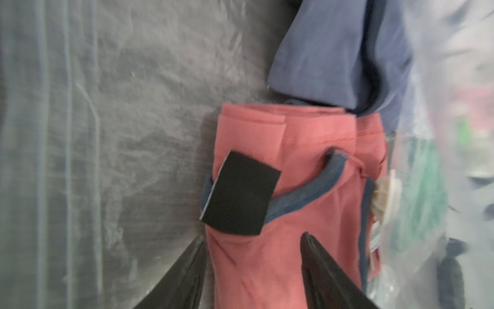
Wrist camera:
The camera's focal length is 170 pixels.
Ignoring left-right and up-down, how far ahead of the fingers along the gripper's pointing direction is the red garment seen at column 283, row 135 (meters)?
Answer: About 0.041 m, forward only.
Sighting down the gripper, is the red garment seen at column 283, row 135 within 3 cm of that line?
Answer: No.
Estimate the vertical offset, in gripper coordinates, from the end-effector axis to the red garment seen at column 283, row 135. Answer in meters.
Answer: You'd move 0.046 m up.
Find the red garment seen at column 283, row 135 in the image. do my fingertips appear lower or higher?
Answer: In the image, the fingertips appear lower than the red garment seen at column 283, row 135.
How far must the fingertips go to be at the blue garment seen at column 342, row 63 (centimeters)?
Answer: I estimate 14.6 cm.
